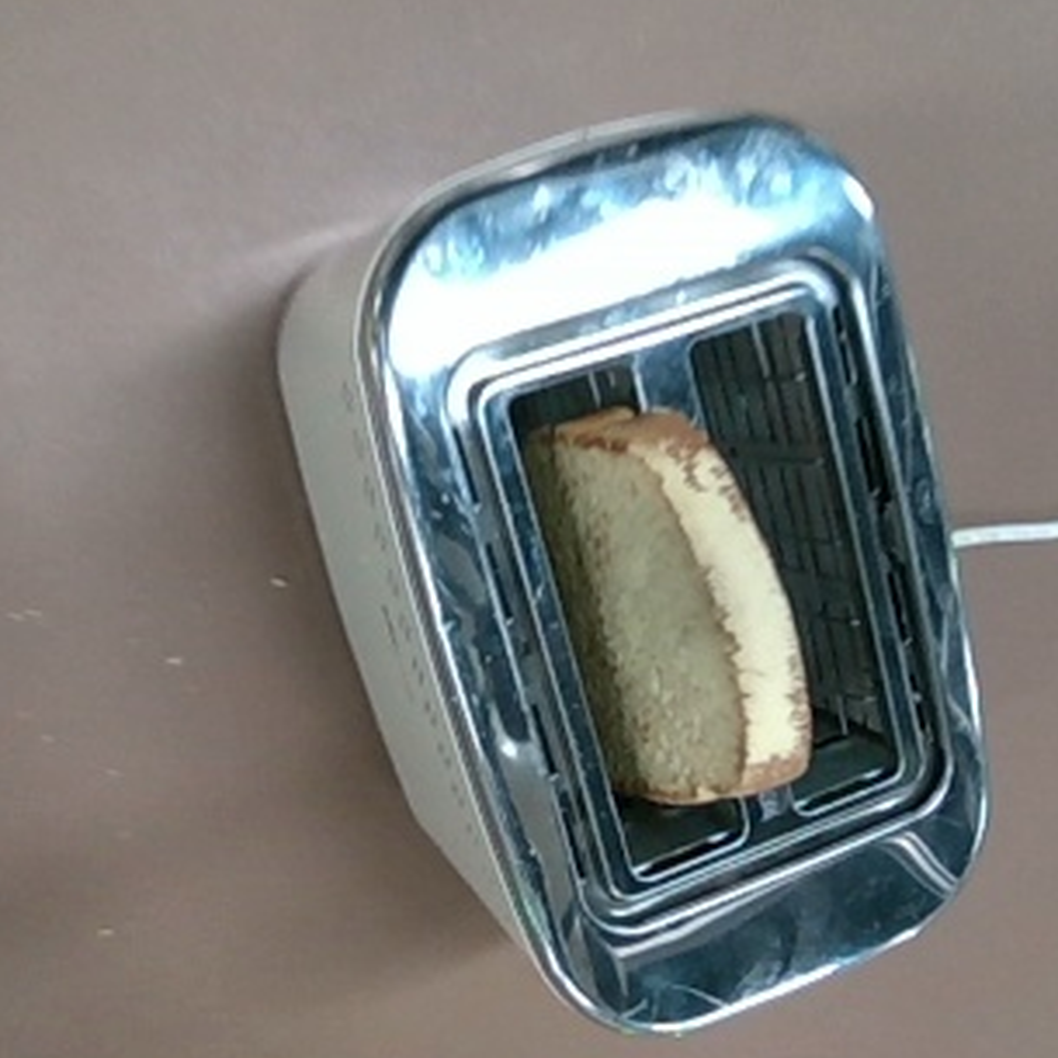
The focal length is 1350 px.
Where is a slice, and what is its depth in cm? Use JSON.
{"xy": [660, 608], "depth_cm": 33.6}
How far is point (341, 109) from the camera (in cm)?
48.8
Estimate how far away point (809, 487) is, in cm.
38.0
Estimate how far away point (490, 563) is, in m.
0.344
